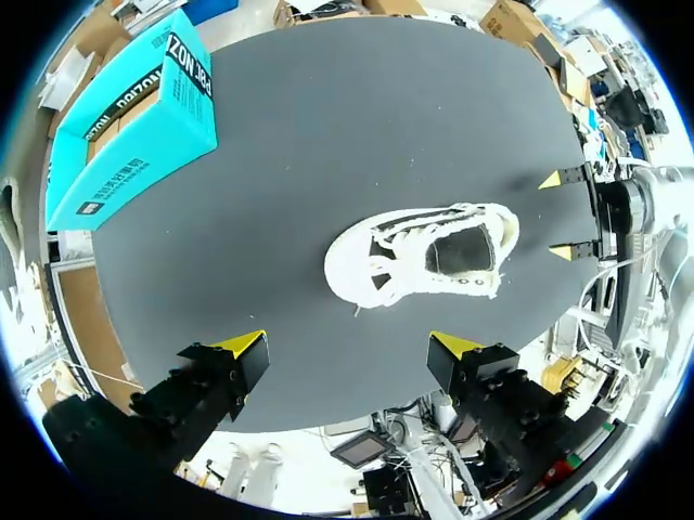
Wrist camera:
distance from camera to the shoe at pixel 423,254 (inches) ... 8
the spot at 215,204/the spot at 492,265 closer to camera ... spot at 492,265
larger camera distance the spot at 239,252 or the spot at 452,242 ... spot at 239,252
